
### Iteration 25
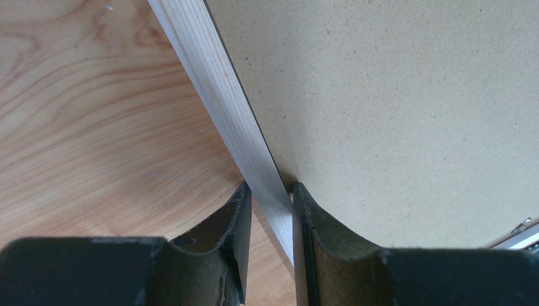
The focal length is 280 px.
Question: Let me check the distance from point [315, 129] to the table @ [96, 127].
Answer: Around 0.098 metres

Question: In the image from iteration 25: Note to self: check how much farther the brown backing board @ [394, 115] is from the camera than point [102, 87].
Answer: Around 0.045 metres


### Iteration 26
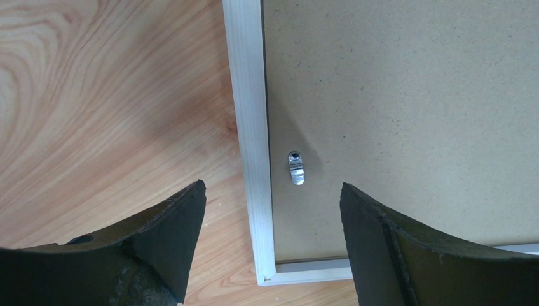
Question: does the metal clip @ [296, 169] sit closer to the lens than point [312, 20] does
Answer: No

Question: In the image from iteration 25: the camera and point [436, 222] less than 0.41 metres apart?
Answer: Yes

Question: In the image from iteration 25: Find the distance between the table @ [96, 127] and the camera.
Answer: Around 0.111 metres

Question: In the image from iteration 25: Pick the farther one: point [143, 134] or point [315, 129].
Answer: Point [315, 129]

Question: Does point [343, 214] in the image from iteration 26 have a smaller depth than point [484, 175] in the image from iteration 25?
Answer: Yes

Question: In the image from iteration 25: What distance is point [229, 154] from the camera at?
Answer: Around 0.138 metres

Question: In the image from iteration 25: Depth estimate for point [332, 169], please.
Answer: Around 0.157 metres

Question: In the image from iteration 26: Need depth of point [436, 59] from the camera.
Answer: Around 0.148 metres

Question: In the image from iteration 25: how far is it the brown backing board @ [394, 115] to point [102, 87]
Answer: Around 0.139 metres

